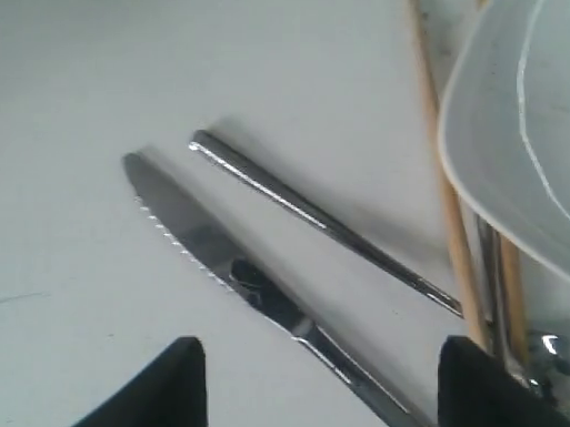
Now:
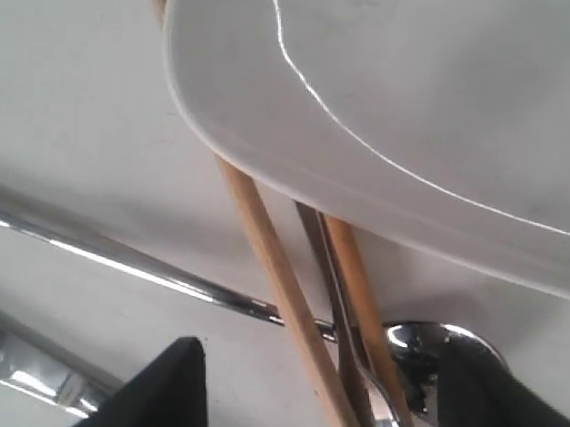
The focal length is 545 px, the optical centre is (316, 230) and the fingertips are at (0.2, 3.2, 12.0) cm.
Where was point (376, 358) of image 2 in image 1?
[519, 355]
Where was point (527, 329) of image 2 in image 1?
out of view
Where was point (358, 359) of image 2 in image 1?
[508, 353]
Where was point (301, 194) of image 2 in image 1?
[504, 226]
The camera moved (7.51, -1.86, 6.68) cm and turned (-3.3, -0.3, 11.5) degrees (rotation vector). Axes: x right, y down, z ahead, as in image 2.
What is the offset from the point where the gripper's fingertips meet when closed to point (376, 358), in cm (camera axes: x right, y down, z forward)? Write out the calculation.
Match in image 1: (519, 355)
Lens distortion: small
With the camera's turn undone = (519, 355) rotated by (3.3, 0.3, -11.5) degrees = (538, 280)
Parallax in x = 538 - 376 = 162 px
Pixels from centre = 538 - 316 = 222 px
Depth = (focal length * move right - pixels from centre * move ahead) / parallax = (545 * 7.51 - 222 * 6.68) / 162 = (4092.95 - 1482.96) / 162 = 2609.99 / 162 = 16.1 cm
Right of the camera = (x - centre x) * depth / focal length = (376 - 316) * 16.1 / 545 = 1.8 cm
Down from the camera = (y - centre y) * depth / focal length = (358 - 230) * 16.1 / 545 = 3.8 cm
Offset = (right, down, depth) - fingertips = (1.8, 3.8, 16.1) - (0.2, 3.2, 12.0) = (1.6, 0.6, 4.1) cm
Between the fingers? no
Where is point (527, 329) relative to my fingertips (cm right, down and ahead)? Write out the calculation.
Match in image 1: out of view, so can't triangulate
Depth ~ 17.0 cm
Right of the camera = (x - centre x) * depth / focal length = (527 - 316) * 17.0 / 545 = 6.6 cm
Down from the camera = (y - centre y) * depth / focal length = (329 - 230) * 17.0 / 545 = 3.1 cm
Offset = (right, down, depth) - fingertips = (6.6, 3.1, 17.0) - (0.2, 3.2, 12.0) = (6.4, -0.1, 5.0) cm
Between the fingers? no
